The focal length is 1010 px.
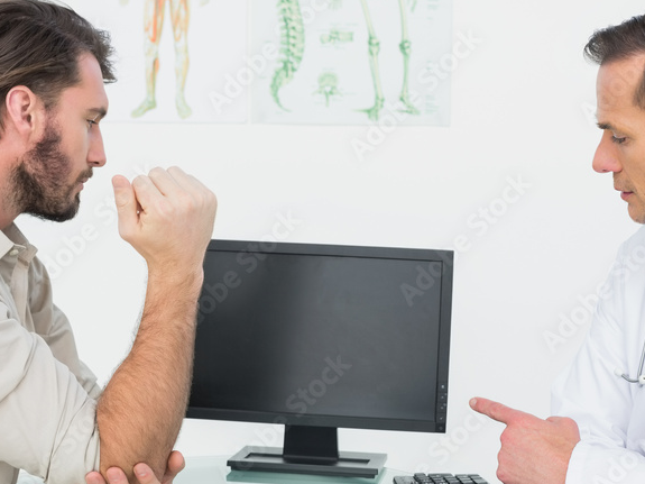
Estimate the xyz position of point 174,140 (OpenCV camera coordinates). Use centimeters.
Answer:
(-44, -30, 304)

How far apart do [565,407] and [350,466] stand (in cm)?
44

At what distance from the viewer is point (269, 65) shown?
2968 mm

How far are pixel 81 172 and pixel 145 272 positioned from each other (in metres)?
1.41

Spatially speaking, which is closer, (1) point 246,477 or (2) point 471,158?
(1) point 246,477

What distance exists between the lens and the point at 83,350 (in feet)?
10.2

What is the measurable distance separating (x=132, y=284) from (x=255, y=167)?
524mm

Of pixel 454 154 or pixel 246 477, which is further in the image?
pixel 454 154

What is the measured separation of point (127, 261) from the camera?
308cm

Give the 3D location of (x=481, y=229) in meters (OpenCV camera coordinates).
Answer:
(0.45, -0.03, 2.84)

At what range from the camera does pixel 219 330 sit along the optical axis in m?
2.08

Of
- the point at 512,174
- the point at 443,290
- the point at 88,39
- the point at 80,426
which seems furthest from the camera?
the point at 512,174

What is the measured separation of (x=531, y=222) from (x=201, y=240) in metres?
1.50

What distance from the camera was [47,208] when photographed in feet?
5.33

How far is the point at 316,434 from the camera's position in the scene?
2073 mm

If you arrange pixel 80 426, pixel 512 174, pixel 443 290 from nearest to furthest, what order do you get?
pixel 80 426, pixel 443 290, pixel 512 174

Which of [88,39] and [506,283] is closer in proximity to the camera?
[88,39]

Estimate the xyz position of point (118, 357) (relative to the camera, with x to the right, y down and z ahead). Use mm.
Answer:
(-626, 355, 3087)

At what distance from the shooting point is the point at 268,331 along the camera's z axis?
2054 mm

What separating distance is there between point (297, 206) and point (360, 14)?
1.90 ft

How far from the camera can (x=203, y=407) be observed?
81.1 inches

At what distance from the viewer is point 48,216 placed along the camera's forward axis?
1655 mm

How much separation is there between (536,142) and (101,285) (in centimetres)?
137
